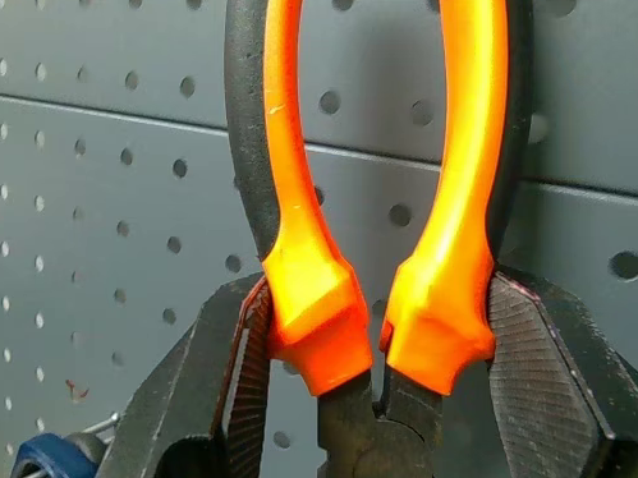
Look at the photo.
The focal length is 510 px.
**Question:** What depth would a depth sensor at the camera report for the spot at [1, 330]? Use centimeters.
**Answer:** About 22.3 cm from the camera.

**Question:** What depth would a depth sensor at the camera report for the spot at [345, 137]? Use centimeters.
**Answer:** Close to 13.1 cm.

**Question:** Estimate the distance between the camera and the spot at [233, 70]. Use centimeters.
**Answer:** I'd estimate 8.4 cm.

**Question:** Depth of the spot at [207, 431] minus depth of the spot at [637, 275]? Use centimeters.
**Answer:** Depth difference is -4.4 cm.

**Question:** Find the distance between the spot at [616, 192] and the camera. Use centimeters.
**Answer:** Around 10.5 cm.

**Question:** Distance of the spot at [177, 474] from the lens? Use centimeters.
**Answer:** The camera is 6.0 cm from the spot at [177, 474].

